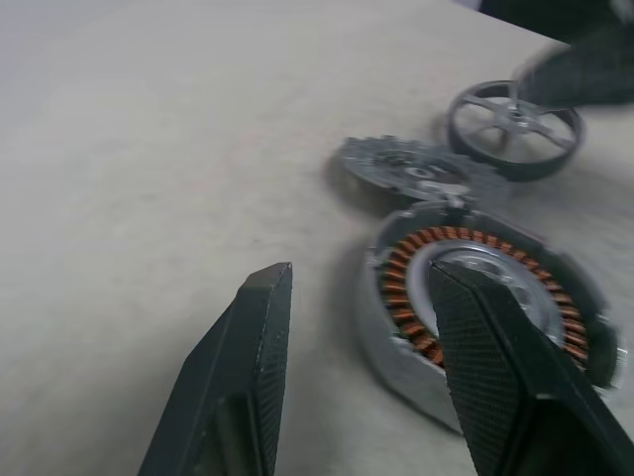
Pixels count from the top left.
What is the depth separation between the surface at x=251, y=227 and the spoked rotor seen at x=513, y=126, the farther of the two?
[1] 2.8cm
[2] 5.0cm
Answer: 2
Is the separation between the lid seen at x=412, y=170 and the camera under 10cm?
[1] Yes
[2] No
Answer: 2
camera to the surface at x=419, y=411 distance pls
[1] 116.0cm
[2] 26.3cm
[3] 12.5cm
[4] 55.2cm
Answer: 3
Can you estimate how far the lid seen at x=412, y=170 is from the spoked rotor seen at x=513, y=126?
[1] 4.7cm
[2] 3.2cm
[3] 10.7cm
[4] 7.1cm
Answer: 4
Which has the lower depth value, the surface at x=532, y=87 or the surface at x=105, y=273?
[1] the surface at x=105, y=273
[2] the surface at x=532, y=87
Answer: 1
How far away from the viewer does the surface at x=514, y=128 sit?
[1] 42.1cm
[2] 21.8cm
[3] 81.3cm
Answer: 2
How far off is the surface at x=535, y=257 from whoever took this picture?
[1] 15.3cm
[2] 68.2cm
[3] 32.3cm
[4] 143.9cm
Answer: 1
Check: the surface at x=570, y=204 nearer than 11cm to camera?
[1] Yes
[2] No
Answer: 2
